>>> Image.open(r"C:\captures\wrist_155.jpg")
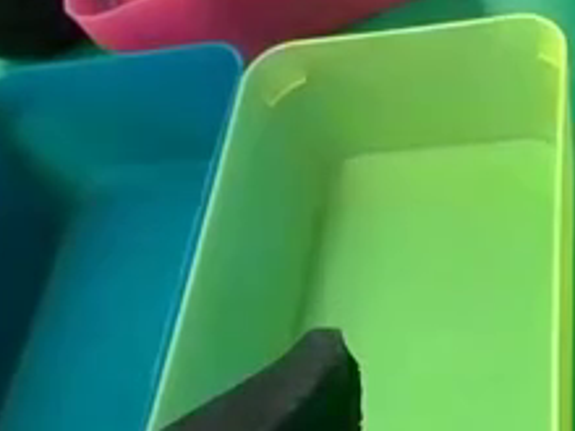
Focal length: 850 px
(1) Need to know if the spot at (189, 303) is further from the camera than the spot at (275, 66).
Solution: No.
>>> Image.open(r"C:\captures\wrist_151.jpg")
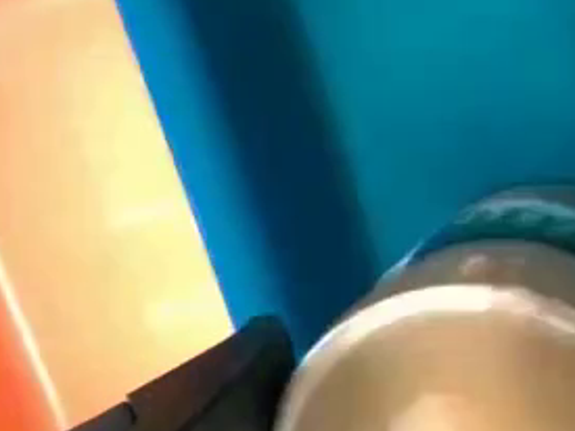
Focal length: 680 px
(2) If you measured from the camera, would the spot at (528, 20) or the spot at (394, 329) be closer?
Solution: The nearer one is the spot at (394, 329).
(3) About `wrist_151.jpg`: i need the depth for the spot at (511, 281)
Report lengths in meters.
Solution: About 0.076 m.
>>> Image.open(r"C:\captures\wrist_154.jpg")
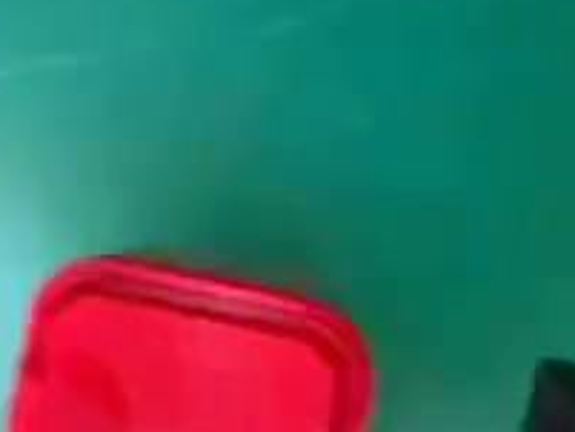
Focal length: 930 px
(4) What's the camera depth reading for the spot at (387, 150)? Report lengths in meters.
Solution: It's 0.209 m away.
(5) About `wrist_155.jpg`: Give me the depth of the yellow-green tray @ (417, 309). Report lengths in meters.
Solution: The camera is 0.348 m from the yellow-green tray @ (417, 309).
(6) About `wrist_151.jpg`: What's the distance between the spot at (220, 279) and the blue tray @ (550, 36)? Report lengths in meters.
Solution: Looks like 0.102 m.
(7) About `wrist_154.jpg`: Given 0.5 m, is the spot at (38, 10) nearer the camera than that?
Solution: Yes.
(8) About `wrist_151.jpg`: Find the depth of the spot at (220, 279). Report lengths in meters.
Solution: 0.165 m.
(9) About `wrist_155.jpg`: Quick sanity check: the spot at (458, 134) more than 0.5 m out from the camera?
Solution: No.
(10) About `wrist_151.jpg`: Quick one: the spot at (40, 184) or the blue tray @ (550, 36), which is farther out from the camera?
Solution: I think the spot at (40, 184).
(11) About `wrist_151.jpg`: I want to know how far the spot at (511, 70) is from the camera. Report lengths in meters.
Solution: Around 0.170 m.
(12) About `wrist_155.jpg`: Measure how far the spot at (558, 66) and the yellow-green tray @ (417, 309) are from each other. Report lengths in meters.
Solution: Roughly 0.114 m.
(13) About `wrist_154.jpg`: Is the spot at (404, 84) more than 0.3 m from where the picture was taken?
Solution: No.
